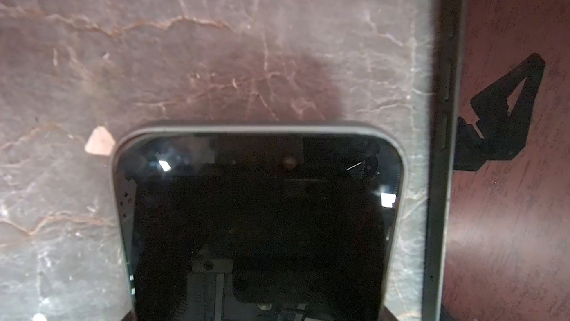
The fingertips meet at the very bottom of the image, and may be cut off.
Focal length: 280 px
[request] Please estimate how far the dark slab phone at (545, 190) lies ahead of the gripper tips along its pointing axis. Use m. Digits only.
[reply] 0.018
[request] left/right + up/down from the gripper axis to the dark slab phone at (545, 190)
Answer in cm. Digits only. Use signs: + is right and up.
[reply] (+10.2, +3.5)
